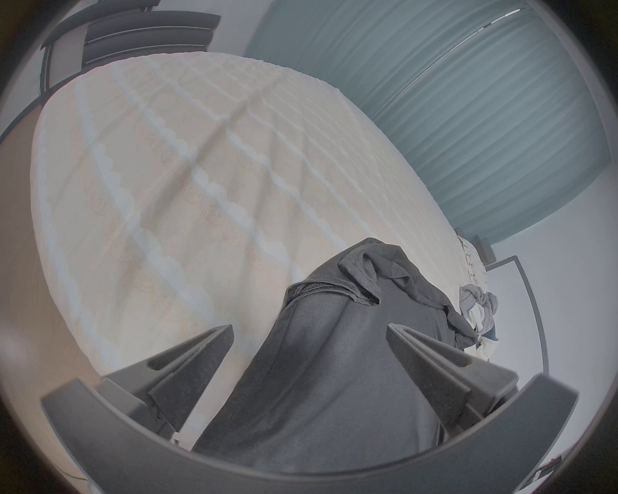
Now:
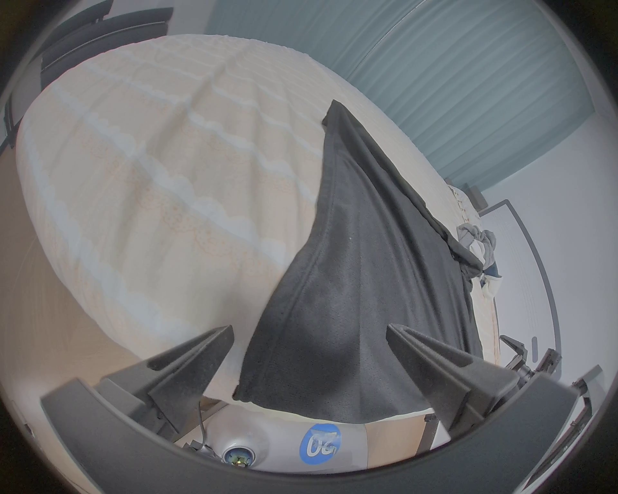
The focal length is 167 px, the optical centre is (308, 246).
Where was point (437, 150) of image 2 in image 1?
[452, 199]
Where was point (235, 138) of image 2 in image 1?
[236, 209]
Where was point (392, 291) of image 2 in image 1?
[367, 380]
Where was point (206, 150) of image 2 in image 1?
[203, 225]
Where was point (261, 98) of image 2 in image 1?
[276, 151]
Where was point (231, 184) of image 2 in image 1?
[222, 271]
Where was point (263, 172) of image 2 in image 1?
[258, 256]
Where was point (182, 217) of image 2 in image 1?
[171, 306]
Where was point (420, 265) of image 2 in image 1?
hidden
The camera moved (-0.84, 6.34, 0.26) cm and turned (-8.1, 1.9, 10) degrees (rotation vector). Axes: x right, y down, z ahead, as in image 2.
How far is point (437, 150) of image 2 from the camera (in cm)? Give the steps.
Same point in image 1: (452, 199)
Lens distortion: too large to triangulate
Depth by eye ≈ 116.2 cm
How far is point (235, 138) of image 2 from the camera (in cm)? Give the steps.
Same point in image 1: (236, 209)
Lens distortion: too large to triangulate
Depth by eye ≈ 13.8 cm
